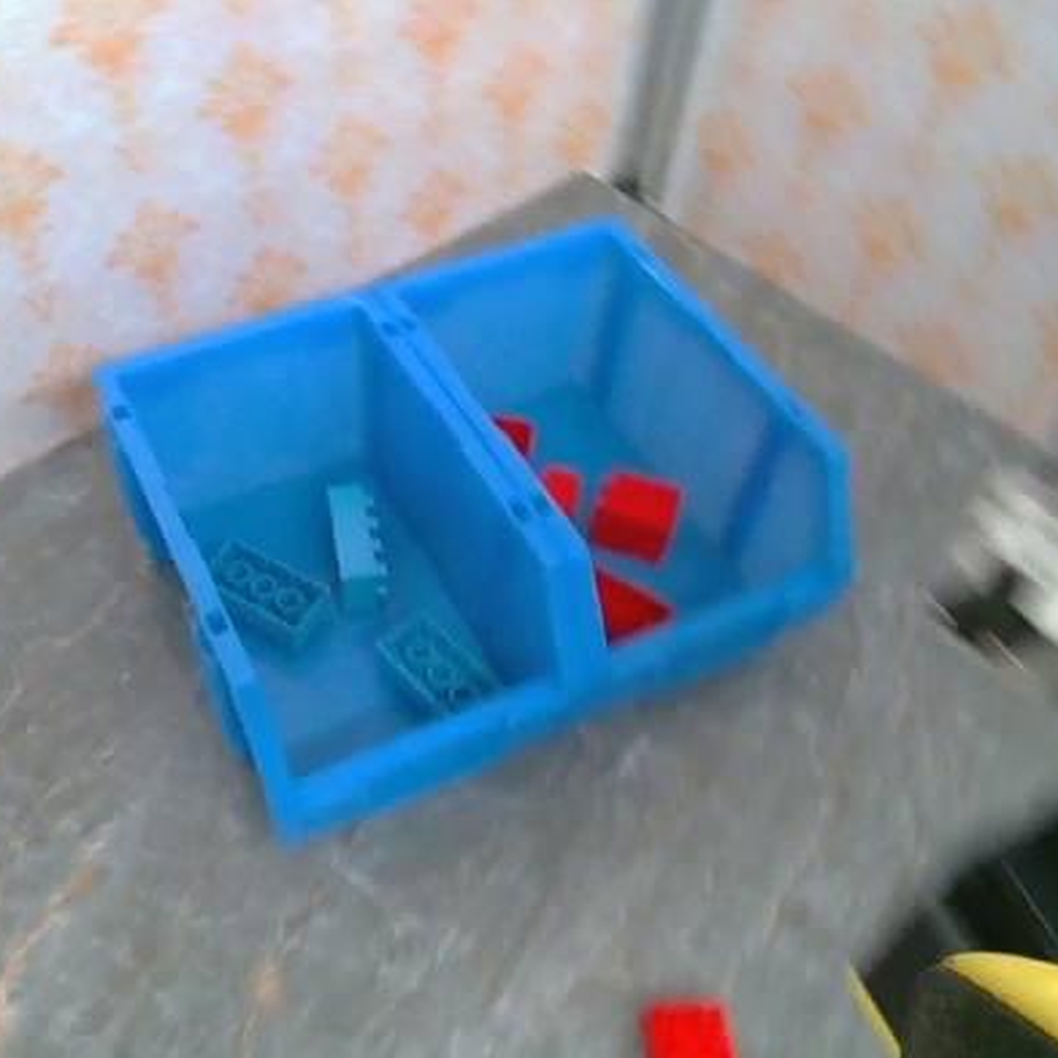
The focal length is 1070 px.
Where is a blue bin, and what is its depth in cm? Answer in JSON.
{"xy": [374, 388], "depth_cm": 57.7}
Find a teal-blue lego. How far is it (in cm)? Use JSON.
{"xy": [361, 569], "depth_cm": 54.8}
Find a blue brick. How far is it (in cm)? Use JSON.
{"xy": [439, 677], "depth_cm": 52.9}
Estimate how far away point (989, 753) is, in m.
0.525
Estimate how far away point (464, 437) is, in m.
0.496
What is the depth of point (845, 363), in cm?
69.4
